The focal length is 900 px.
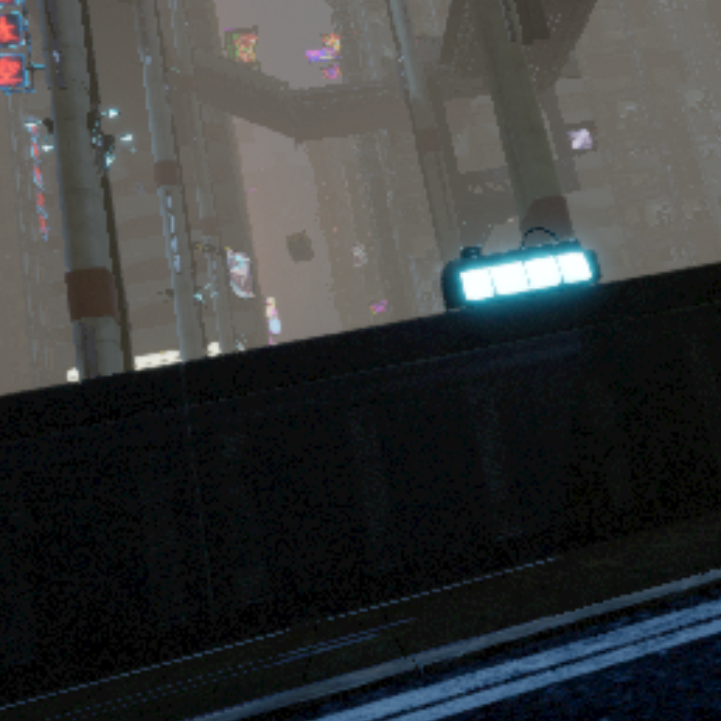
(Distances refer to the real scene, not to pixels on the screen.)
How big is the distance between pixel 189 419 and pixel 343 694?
12.2ft

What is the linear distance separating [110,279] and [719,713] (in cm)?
2039

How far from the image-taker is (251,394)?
22.7ft

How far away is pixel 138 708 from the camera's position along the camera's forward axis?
4619mm

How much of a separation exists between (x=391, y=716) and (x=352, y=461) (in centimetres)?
403

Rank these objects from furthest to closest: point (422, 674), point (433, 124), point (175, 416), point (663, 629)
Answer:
point (433, 124) → point (175, 416) → point (422, 674) → point (663, 629)

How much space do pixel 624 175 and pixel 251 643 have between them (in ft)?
213

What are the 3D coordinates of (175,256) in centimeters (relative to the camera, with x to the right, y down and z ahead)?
(-677, -422, 3652)

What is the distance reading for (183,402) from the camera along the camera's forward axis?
23.1ft

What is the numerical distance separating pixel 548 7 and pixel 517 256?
80.6ft

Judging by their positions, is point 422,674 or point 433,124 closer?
point 422,674

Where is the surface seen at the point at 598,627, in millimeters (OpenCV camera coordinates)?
(923, 1001, 3444)

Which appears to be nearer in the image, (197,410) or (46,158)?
(197,410)

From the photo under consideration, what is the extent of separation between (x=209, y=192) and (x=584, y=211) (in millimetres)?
25356

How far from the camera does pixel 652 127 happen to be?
63.6m

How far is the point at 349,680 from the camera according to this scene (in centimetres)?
358

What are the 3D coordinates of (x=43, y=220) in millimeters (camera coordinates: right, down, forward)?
(-19159, -9261, 61084)

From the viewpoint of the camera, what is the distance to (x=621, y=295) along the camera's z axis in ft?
23.7

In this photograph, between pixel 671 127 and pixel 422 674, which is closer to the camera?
pixel 422 674

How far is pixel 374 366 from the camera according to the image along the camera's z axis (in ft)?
23.3

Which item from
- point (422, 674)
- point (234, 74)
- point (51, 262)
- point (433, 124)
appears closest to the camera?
point (422, 674)

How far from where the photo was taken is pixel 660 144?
62830 millimetres

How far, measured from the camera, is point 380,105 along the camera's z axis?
57876 mm
